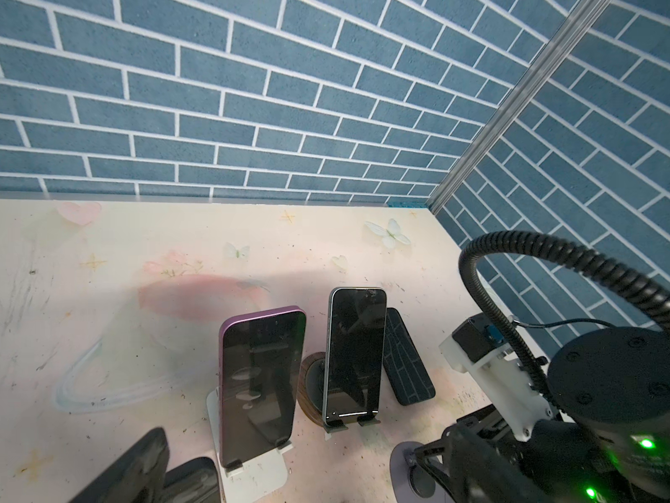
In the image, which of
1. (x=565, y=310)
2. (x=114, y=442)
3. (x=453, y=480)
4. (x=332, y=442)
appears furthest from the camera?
(x=565, y=310)

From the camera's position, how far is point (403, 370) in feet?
1.424

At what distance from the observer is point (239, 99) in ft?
1.397

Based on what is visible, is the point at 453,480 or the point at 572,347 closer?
the point at 453,480

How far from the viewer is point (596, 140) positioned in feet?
1.945

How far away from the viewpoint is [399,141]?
24.77 inches

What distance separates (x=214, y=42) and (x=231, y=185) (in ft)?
0.703

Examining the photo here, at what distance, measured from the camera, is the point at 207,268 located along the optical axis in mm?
405

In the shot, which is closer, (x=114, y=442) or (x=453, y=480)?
(x=453, y=480)

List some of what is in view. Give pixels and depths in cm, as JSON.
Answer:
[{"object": "purple-framed phone", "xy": [259, 388], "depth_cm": 22.2}]

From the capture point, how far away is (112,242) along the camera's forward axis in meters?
0.365

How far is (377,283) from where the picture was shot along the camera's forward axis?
543mm

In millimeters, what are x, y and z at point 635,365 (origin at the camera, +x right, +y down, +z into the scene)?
(145, 52, 150)

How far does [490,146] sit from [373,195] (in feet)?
0.957

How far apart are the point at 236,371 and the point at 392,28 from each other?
0.499m

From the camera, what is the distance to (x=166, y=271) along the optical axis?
374mm

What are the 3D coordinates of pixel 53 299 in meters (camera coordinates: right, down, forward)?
(-0.329, 0.052, 0.293)

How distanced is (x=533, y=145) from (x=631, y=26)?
19.3cm
